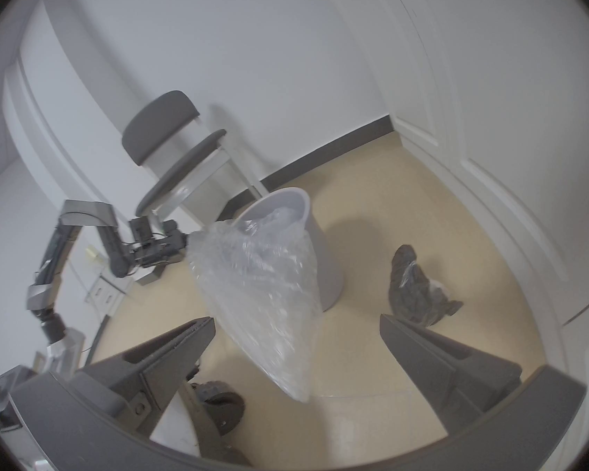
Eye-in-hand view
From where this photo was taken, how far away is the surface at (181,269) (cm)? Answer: around 109.9 centimeters
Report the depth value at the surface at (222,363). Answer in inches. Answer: around 17.8 inches
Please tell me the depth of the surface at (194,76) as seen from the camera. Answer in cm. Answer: around 64.3 centimeters
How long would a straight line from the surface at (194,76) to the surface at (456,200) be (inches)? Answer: around 48.2 inches
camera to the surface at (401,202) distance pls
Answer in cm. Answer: around 49.3 centimeters
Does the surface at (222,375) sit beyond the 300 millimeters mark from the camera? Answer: yes
